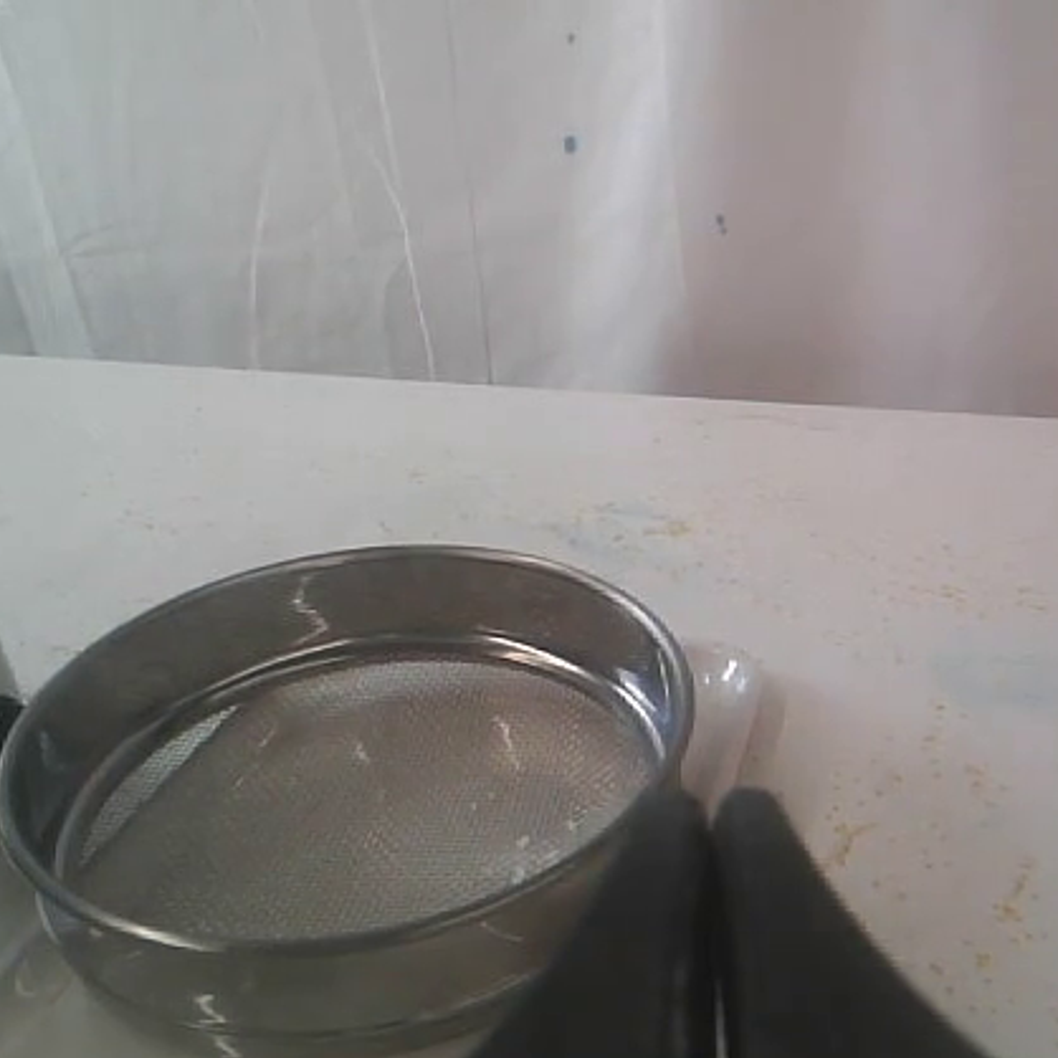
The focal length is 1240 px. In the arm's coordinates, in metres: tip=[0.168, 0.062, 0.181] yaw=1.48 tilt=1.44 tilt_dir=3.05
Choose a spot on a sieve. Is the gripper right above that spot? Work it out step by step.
Sieve: at (348, 763)
Spot straight below the gripper: below the image
Gap right in the image ≈ -0.122 m
Gap up in the image ≈ 0.269 m
Image right, in the arm's axes = (cos(yaw), sin(yaw)) = (cos(1.48), sin(1.48)) = (0.091, 0.996)
Image up, in the arm's axes = (-sin(yaw), cos(yaw)) = (-0.996, 0.091)
Move = gap right × image right + gap up × image up = -0.122 × (0.091, 0.996) + 0.269 × (-0.996, 0.091) = (-0.279, -0.097) m
Target = tip + move = (0.168, 0.062) + (-0.279, -0.097) = (-0.111, -0.035) m
Distance to move = √((-0.279)² + (-0.097)²) = 0.295 m
Lined up (within 0.02 m)? 0.295 ≥ 0.02, so no
